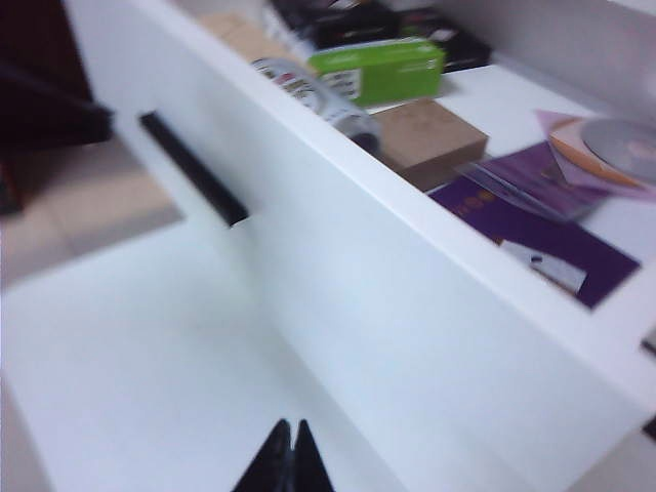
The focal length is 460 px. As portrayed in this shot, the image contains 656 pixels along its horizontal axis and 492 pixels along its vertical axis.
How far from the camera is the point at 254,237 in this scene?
334 mm

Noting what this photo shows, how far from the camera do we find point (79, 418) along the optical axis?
41.5cm

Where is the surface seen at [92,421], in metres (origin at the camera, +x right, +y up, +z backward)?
(-0.213, -0.156, -0.414)

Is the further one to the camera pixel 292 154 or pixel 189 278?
pixel 189 278

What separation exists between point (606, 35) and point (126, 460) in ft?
2.026

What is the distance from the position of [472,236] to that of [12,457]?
1.395 feet

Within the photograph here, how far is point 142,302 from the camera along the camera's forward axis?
51.0 cm

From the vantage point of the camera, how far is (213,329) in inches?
19.35

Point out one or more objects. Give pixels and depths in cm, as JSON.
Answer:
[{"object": "green carton", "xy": [379, 69], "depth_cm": 46.6}, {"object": "brown cardboard box", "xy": [429, 138], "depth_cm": 40.2}, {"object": "grey disc", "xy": [624, 144], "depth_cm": 45.4}]

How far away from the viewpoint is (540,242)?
32.0 centimetres

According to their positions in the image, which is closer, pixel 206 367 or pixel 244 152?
pixel 244 152

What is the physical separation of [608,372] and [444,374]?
8.0cm

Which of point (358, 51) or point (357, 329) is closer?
point (357, 329)

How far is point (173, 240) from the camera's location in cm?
58.0

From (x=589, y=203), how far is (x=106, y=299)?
48.2 centimetres

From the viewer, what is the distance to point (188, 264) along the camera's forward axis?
21.75 inches

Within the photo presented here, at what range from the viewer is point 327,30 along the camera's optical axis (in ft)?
1.541

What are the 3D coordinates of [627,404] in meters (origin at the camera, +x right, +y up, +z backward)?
(0.085, -0.046, -0.134)
